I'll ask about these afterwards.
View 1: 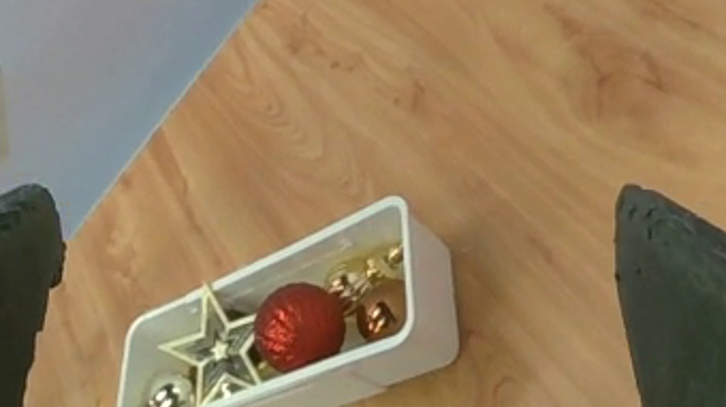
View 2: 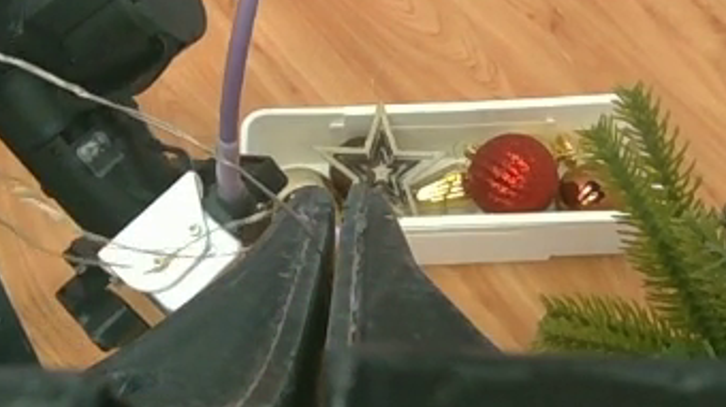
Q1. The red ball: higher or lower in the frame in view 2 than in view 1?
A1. Higher

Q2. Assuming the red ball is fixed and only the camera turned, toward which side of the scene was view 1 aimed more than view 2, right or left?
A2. Right

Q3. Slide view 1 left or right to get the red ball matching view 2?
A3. Right

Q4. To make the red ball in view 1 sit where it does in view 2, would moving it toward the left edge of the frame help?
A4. No

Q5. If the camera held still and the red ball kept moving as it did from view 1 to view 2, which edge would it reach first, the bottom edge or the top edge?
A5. The top edge

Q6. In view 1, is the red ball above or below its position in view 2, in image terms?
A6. Below

